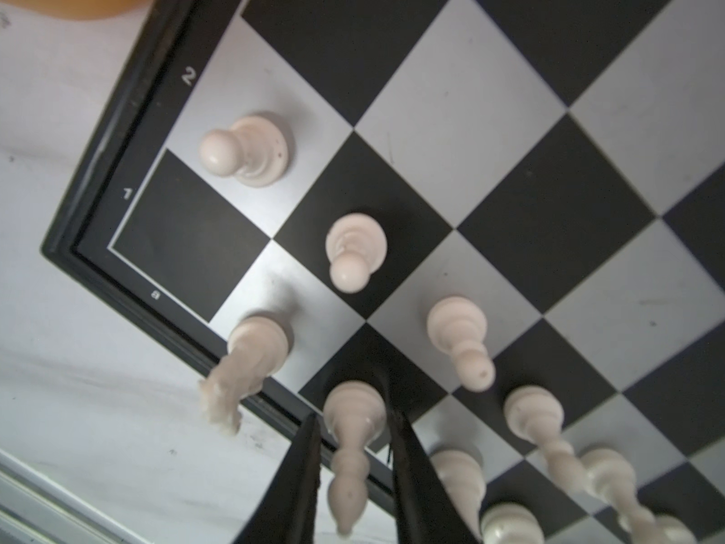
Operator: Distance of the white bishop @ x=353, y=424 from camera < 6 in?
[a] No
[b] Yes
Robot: b
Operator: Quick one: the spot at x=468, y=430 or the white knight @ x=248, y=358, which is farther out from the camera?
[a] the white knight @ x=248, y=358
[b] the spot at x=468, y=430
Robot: b
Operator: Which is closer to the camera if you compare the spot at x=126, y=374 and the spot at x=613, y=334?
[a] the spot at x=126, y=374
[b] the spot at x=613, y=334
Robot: b
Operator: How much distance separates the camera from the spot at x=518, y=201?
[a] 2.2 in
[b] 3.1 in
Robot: b
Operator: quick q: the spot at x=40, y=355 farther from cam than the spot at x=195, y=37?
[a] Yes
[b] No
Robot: a
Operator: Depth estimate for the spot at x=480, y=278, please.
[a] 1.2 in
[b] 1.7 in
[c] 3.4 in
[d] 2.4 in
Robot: c
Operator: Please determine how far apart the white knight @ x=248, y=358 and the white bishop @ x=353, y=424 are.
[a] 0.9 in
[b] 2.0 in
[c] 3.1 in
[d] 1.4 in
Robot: d
